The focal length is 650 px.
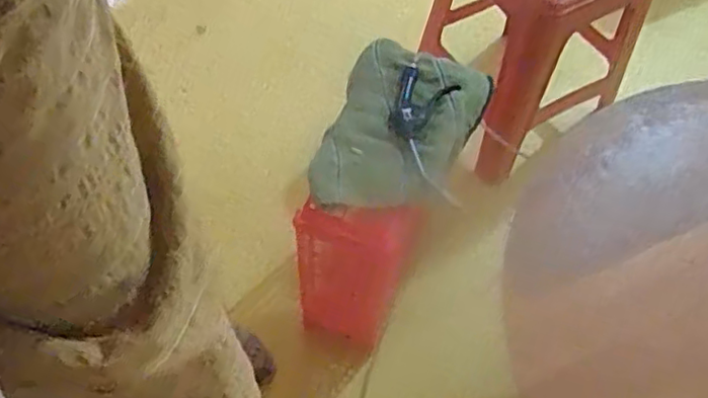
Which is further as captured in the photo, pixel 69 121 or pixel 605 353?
pixel 605 353

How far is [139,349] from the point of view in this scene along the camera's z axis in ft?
0.847

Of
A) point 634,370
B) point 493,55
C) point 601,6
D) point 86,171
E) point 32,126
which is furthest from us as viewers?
point 493,55

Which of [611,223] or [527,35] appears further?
[527,35]

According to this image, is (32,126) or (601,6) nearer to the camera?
(32,126)

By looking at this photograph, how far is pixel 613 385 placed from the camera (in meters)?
0.790

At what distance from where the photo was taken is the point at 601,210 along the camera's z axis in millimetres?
887

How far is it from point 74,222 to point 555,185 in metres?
0.798

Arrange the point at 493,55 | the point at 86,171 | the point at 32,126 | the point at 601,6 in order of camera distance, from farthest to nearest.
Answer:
1. the point at 493,55
2. the point at 601,6
3. the point at 86,171
4. the point at 32,126

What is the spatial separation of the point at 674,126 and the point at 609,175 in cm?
11.4

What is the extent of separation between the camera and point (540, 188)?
3.046ft

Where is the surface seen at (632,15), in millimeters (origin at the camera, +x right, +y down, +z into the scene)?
(506, -333, 1192)

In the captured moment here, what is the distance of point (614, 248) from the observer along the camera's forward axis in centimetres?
85.3

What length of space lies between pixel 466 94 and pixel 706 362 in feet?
1.554

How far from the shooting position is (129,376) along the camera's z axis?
25.8 centimetres

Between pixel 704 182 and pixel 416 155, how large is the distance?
382 millimetres

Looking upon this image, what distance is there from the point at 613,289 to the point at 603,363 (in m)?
0.094

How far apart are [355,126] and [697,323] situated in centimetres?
51.1

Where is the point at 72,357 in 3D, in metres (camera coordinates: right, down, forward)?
(-0.111, 0.063, 0.251)

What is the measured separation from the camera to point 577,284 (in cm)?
83.7

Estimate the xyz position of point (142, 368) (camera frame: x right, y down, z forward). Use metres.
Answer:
(-0.086, 0.069, 0.259)

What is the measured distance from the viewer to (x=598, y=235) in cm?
86.8

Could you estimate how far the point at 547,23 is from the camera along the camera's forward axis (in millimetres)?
1167
